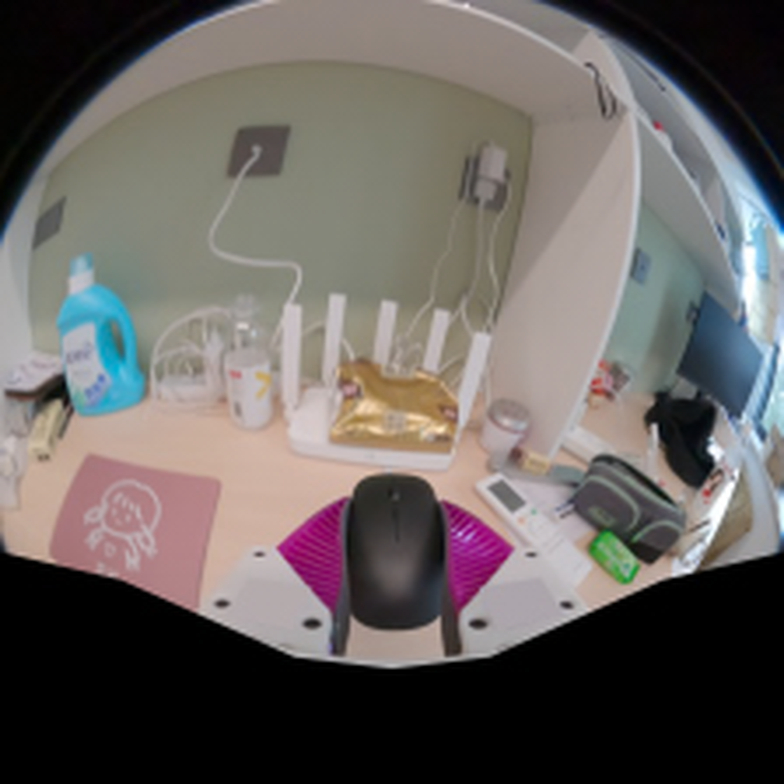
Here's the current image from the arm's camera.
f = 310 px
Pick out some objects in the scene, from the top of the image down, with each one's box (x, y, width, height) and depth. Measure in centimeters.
- clear plastic bottle: [224, 294, 49, 136]; 35.8 cm
- white wifi router: [280, 294, 210, 175]; 41.3 cm
- gold foil package: [329, 360, 129, 95]; 37.1 cm
- glass jar: [480, 399, 48, 56]; 42.2 cm
- white remote control: [476, 472, 116, 112]; 31.6 cm
- green packet: [588, 532, 52, 52]; 27.4 cm

